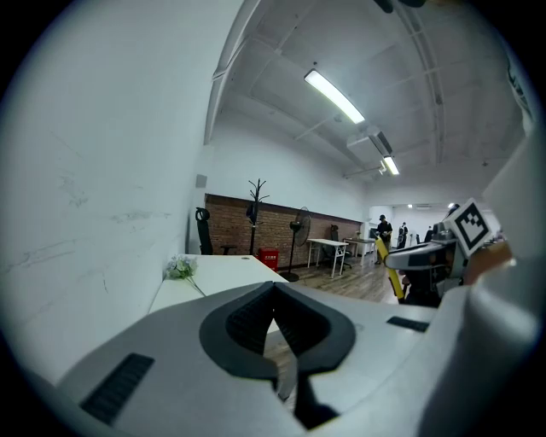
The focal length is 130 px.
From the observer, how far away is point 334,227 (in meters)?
3.737

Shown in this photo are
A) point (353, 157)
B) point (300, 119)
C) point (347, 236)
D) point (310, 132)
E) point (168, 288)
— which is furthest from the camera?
point (347, 236)

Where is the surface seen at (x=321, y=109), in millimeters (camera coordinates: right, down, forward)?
(965, -2203, 2067)

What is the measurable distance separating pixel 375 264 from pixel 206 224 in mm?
5287

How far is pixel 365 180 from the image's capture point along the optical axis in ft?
15.722

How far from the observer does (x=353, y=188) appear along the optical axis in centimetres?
435.8

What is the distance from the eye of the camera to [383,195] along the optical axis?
435.4 centimetres

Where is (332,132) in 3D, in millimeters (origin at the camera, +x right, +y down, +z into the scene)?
(1443, -2106, 2670)

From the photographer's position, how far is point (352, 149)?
2504mm

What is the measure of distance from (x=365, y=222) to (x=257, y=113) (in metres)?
5.635

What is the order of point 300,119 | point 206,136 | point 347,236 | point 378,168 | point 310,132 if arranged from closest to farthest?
point 206,136
point 300,119
point 310,132
point 378,168
point 347,236

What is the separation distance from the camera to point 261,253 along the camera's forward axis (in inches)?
97.72

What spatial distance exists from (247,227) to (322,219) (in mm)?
2184

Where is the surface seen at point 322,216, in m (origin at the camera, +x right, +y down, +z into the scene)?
(1.430, -0.054, 3.596)

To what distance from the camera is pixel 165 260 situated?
0.526 m

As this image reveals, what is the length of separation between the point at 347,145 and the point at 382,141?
2.505 feet

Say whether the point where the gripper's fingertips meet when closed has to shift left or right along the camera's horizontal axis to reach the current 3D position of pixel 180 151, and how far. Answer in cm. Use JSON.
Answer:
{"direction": "left", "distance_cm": 52.8}

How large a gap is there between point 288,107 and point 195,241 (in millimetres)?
3048

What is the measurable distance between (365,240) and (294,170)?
145.12 inches

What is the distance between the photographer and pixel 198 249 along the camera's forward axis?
6.174 feet

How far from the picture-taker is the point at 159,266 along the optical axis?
430mm

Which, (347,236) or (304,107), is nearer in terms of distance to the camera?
(304,107)

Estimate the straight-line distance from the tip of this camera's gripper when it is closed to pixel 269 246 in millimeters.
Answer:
2725

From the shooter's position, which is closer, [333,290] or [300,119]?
[333,290]

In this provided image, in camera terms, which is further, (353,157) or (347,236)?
(347,236)

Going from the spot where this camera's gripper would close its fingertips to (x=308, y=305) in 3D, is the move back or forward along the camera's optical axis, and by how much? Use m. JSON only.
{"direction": "back", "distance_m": 0.038}

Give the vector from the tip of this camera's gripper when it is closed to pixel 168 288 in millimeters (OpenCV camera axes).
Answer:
(-439, 237, 293)
